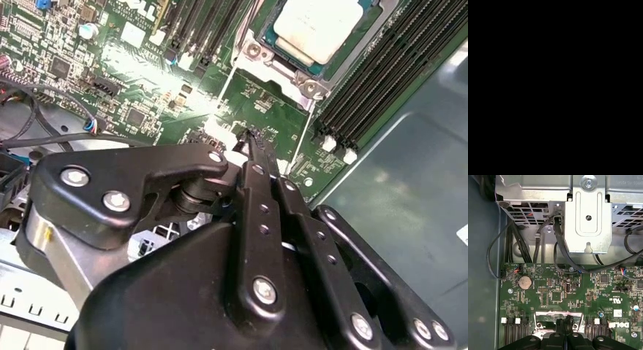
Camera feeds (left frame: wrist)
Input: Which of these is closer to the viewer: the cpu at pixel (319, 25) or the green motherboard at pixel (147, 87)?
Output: cpu
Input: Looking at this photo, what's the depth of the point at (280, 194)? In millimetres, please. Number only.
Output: 125
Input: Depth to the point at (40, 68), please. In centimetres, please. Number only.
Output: 19.8
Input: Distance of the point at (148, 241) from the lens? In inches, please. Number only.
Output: 7.0
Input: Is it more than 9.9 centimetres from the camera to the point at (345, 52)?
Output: yes
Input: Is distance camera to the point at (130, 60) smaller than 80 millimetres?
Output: no
